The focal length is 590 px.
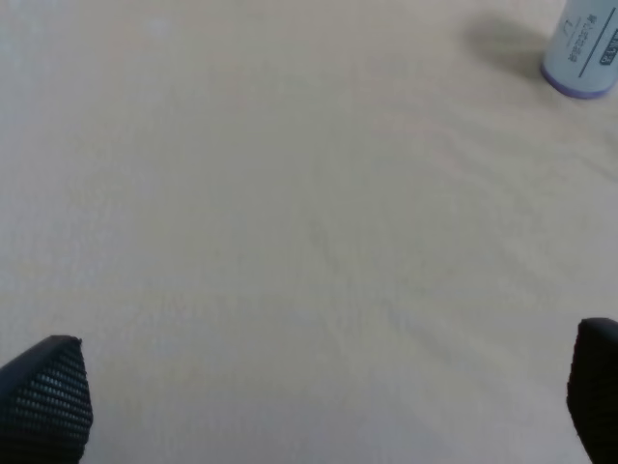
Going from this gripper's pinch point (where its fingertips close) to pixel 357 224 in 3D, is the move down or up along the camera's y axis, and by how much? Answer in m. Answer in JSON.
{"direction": "up", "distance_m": 0.034}

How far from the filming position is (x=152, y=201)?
0.41 meters

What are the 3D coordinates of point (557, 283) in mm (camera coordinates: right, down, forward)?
(161, 33, 389)

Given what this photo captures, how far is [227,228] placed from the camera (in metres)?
0.40

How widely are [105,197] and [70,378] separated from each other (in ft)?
1.03

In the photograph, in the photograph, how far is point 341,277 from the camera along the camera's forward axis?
382 mm

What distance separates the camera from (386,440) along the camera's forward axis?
0.33m

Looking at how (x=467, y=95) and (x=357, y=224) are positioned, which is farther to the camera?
(x=467, y=95)

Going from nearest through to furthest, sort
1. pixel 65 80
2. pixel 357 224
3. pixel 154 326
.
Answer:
1. pixel 154 326
2. pixel 357 224
3. pixel 65 80

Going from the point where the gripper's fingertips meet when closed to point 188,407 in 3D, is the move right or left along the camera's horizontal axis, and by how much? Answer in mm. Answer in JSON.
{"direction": "left", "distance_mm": 72}

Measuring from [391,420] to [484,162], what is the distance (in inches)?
8.41

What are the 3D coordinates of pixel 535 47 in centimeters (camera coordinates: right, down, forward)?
(19.7, -16.3, 52.4)

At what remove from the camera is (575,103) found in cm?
48.6

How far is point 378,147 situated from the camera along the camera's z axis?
1.477 ft

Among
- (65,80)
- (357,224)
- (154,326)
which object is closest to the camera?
(154,326)

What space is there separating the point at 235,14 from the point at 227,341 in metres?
0.32

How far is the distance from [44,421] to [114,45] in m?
0.45

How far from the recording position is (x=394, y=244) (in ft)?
1.31

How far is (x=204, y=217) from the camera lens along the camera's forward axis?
40.3cm

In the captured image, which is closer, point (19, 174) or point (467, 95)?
point (19, 174)

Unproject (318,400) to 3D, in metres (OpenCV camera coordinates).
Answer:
(0.004, 0.095, 0.335)

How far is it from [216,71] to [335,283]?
219mm

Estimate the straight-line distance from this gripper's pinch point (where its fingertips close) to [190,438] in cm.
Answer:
22.7

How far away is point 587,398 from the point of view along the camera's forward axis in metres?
0.11

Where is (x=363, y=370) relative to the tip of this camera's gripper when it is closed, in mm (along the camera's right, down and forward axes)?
(27, 53, 227)

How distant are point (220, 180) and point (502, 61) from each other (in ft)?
0.89
